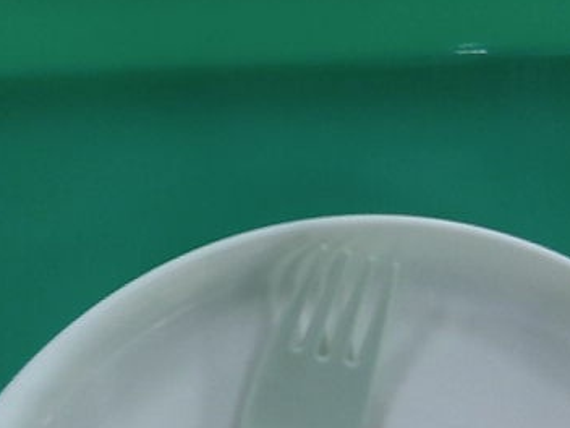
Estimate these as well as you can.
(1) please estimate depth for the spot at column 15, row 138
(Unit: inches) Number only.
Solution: 6.5
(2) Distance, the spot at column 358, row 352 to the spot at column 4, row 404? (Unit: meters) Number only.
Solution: 0.074
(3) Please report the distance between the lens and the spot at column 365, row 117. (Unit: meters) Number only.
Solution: 0.174
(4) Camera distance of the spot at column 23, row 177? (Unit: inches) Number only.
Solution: 6.5
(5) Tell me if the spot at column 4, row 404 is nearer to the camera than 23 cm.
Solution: Yes.
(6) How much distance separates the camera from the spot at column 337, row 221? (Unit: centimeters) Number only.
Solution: 14.9
